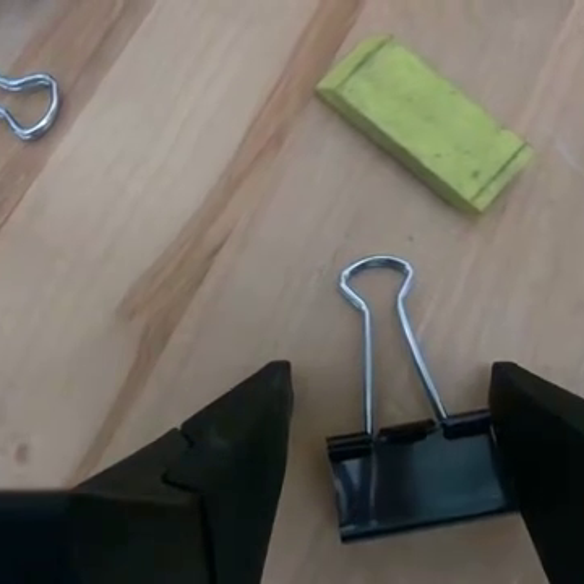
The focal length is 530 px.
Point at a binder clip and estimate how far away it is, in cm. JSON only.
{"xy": [409, 464], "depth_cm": 10.2}
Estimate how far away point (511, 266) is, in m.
0.117
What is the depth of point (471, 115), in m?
0.116
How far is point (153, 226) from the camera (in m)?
0.116
